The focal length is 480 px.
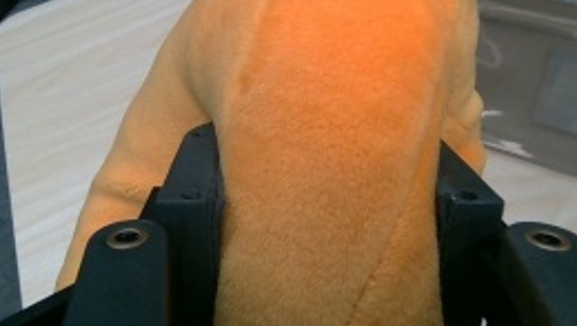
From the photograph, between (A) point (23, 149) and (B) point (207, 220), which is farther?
(A) point (23, 149)

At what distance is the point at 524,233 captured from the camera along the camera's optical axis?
0.075m

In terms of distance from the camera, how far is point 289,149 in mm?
80

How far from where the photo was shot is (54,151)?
331 millimetres

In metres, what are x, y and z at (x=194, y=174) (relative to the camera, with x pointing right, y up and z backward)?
(-0.016, -0.002, -0.083)

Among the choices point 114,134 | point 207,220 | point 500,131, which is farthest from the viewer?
point 114,134

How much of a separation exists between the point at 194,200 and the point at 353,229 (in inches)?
1.01

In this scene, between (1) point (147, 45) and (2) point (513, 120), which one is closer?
(2) point (513, 120)

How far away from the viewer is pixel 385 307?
7.6cm

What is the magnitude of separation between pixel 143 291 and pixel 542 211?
264 mm

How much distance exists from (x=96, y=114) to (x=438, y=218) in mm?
315

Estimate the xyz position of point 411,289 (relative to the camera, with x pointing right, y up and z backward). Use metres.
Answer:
(0.019, -0.020, -0.078)

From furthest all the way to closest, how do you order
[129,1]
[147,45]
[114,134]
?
[129,1] > [147,45] > [114,134]

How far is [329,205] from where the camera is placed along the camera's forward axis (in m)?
0.078

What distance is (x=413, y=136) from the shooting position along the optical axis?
0.266ft

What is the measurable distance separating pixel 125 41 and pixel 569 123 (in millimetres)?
326

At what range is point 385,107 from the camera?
80 mm

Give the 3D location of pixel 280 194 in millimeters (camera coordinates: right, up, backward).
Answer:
(-1, -5, -79)

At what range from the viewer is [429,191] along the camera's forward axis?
83mm

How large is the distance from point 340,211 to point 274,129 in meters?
0.017

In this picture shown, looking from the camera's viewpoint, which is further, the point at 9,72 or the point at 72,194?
the point at 9,72

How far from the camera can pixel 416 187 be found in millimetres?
81
